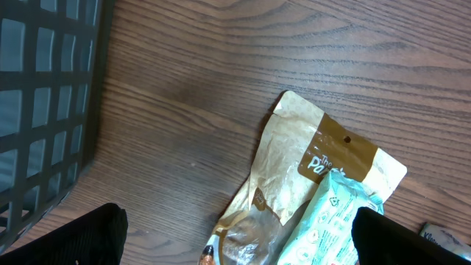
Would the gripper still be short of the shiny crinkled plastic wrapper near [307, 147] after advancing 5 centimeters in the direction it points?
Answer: Yes.
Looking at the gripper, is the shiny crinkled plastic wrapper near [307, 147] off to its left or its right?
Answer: Right.
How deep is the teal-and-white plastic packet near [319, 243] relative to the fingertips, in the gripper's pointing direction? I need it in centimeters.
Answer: About 7.8 centimeters.
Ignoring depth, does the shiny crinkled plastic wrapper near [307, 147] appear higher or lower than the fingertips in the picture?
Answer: Higher.
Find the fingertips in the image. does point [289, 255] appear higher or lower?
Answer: Lower.
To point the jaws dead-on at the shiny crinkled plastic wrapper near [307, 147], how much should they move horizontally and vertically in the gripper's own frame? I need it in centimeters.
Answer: Right 6.7 centimeters, then down 3.6 centimeters.
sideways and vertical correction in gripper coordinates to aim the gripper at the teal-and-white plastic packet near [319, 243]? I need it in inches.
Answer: Right 3.0 inches, then down 4.4 inches.
